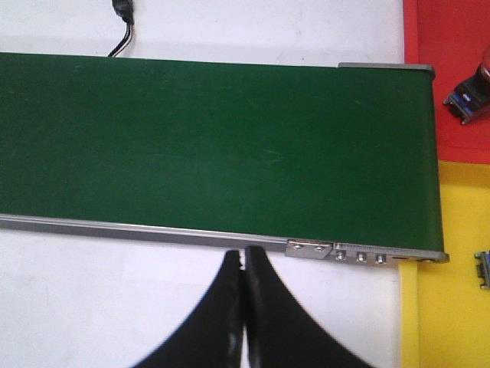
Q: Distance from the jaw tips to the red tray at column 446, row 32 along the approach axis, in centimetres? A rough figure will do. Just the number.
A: 34
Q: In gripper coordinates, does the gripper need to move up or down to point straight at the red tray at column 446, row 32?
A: up
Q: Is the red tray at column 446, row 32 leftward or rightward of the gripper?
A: right
